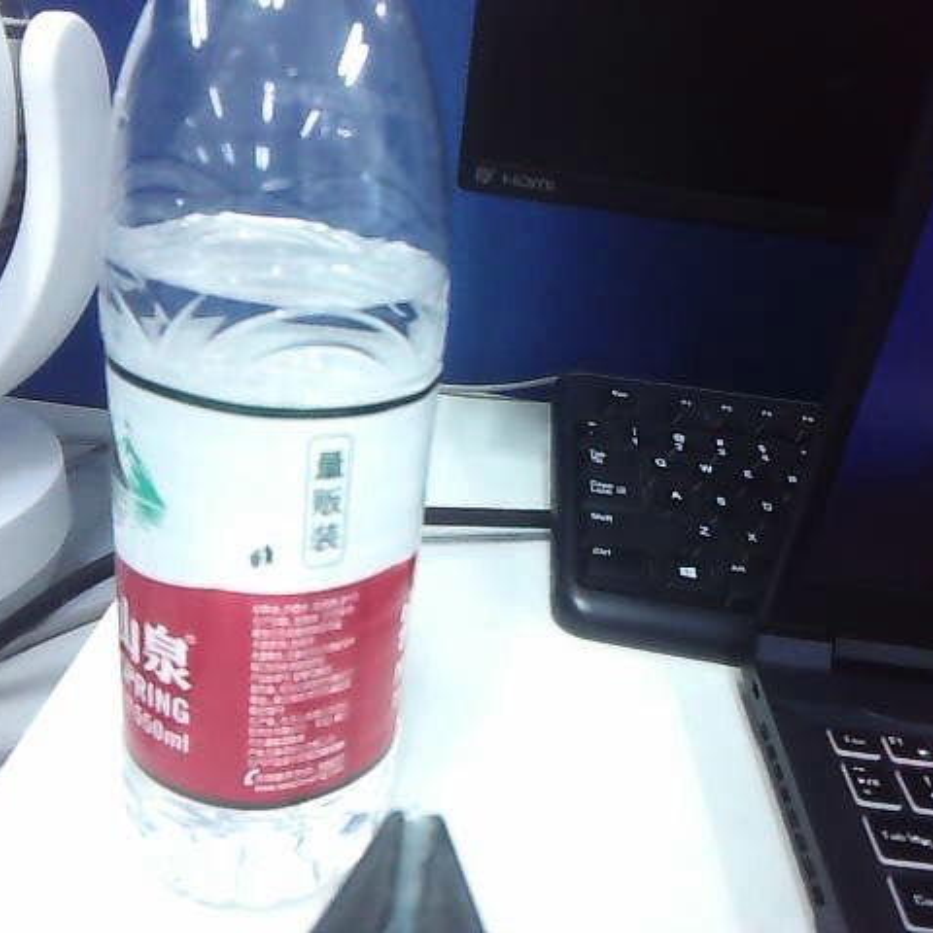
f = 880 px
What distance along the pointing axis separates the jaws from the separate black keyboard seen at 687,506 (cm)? 23.4
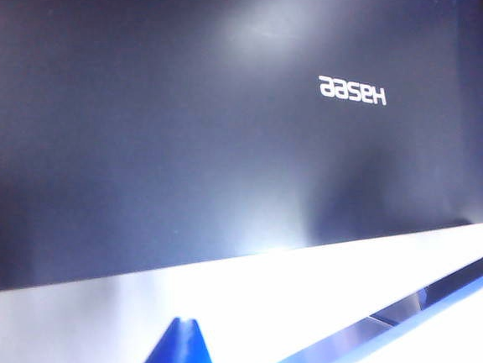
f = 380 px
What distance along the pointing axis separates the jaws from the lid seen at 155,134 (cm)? 5.2
